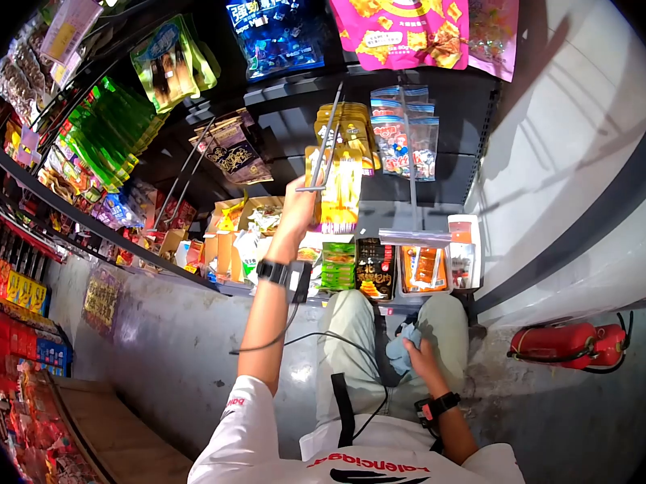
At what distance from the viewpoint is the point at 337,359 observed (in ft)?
1.865

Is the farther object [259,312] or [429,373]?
[429,373]

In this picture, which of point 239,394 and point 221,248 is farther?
point 221,248

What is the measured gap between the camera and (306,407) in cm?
86.2

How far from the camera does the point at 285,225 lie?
1.293 ft

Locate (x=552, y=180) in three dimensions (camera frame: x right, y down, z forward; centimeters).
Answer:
(40.8, -11.6, 28.8)

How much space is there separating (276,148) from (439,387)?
0.787 meters

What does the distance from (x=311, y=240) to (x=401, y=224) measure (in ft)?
1.135

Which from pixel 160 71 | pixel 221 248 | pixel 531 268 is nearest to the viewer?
pixel 531 268

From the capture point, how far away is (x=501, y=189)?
540mm

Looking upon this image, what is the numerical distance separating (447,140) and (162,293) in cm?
158.6

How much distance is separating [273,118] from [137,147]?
40.1cm

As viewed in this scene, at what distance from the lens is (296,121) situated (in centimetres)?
62.3

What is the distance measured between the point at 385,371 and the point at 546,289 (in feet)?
2.186

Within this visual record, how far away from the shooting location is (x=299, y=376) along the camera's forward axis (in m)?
0.901

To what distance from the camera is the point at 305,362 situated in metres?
0.935

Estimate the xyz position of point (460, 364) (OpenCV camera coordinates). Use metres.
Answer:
(0.343, 0.302, 0.492)

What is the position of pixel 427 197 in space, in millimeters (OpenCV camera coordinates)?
(394, -171, 867)

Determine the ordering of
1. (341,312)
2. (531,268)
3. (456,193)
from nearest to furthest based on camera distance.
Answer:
(531,268) < (341,312) < (456,193)

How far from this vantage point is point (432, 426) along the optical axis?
385 mm

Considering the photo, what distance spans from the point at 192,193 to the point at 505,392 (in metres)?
1.656

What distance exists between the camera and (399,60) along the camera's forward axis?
0.219 m

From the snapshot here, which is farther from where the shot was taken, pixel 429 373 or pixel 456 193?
pixel 456 193
